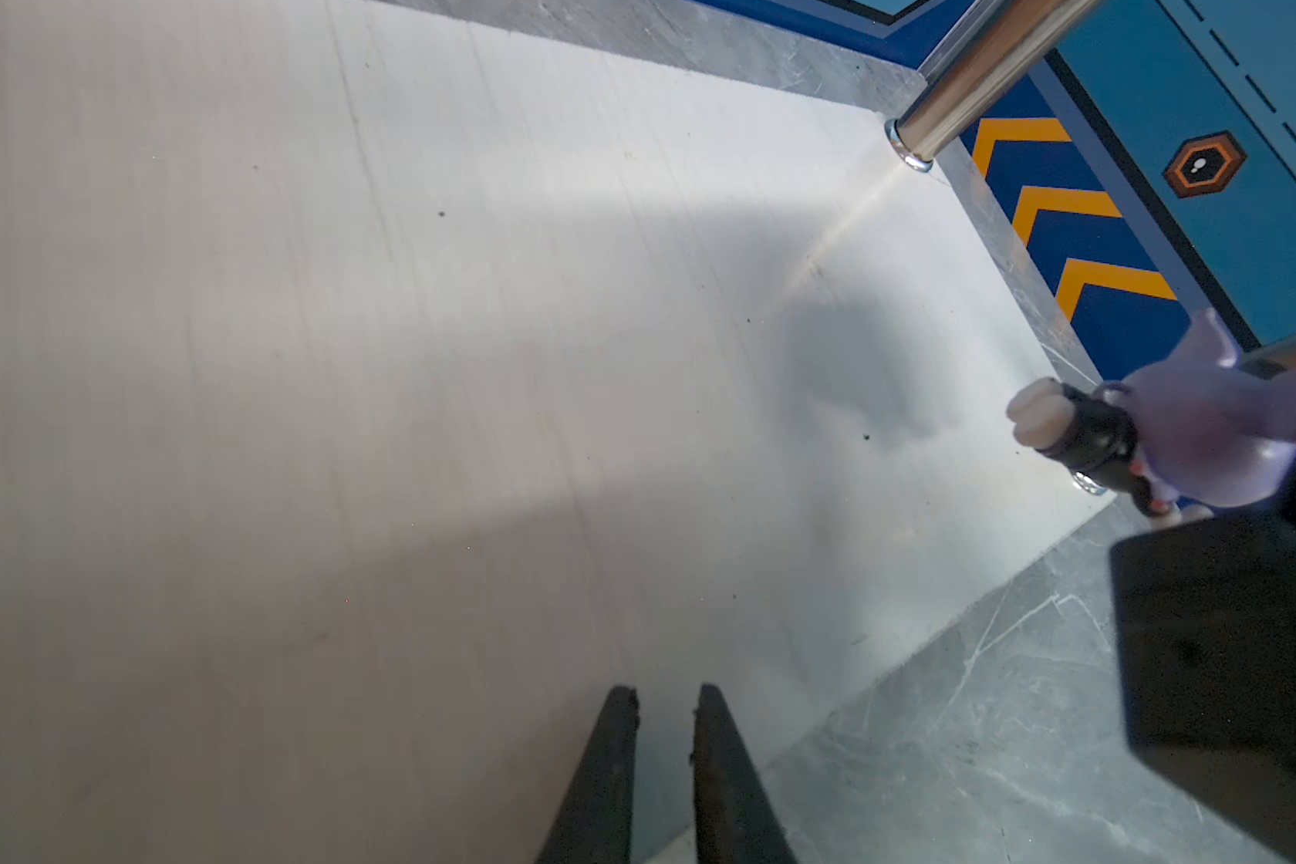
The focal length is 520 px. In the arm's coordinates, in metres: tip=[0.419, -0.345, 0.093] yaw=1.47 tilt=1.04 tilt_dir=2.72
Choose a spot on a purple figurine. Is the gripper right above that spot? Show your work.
Purple figurine: at (1205, 437)
Spot straight below the gripper: (646, 713)
Offset right in the picture ≈ 0.102 m
Offset up in the picture ≈ 0.048 m
Picture right, in the arm's axes = (cos(yaw), sin(yaw)) = (cos(1.47), sin(1.47)) = (0.101, 0.995)
Picture up, in the arm's axes = (-sin(yaw), cos(yaw)) = (-0.995, 0.101)
Move = offset right × picture right + offset up × picture up = 0.102 × (0.101, 0.995) + 0.048 × (-0.995, 0.101) = (-0.037, 0.106) m
Target = tip + move = (0.419, -0.345) + (-0.037, 0.106) = (0.382, -0.239) m
Length of the move = √((-0.037)² + 0.106²) = 0.112 m
Lined up (within 0.02 m)? 0.112 ≥ 0.02, so no
